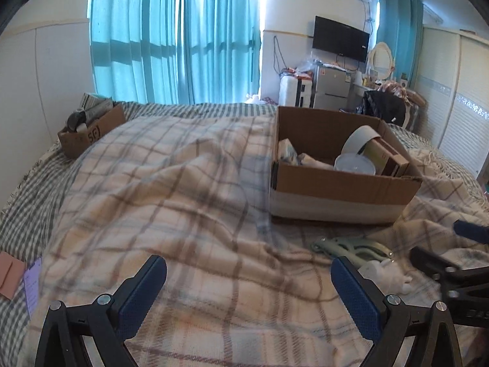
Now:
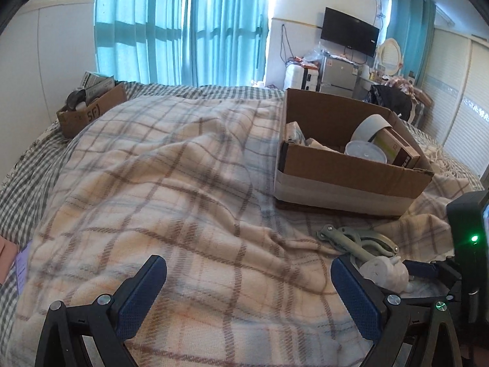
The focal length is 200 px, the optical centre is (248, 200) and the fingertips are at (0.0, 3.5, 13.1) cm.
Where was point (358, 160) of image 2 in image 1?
[346, 174]
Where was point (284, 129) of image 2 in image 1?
[276, 148]
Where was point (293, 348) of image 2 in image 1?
[287, 350]
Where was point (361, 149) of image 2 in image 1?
[350, 162]
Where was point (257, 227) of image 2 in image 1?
[253, 243]
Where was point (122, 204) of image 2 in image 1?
[128, 225]
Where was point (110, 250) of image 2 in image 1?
[119, 267]
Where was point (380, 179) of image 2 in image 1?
[369, 190]
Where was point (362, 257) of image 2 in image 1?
[356, 263]
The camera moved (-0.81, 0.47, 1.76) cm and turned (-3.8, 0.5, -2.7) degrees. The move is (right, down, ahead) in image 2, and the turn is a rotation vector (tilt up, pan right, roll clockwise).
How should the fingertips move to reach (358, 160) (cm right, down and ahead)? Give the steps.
Match in image 1: (346, 174)
Lens distortion: too large to triangulate
Depth ≈ 19.0 cm
Right of the camera ≈ 11.9 cm
Down from the camera ≈ -4.3 cm
From the fingertips = (right, down, depth) − fingertips = (11.9, -4.3, 19.0) − (0.0, 3.5, 13.1) = (11.9, -7.8, 5.9) cm
Would the fingertips close on that exact spot? no
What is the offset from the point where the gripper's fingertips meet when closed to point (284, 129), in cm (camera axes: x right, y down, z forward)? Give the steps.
Match in image 1: (276, 148)
Lens distortion: small
Corrected for the turn = (276, 148) rotated by (3.8, -0.5, 2.7) degrees = (278, 135)
Parallax in x = 278 − 284 = -6 px, too small to triangulate
Depth ≈ 21.1 cm
Right of the camera ≈ 4.1 cm
Down from the camera ≈ -7.9 cm
From the fingertips = (right, down, depth) − fingertips = (4.1, -7.9, 21.1) − (0.0, 3.5, 13.1) = (4.1, -11.4, 8.0) cm
Would the fingertips close on that exact spot? no
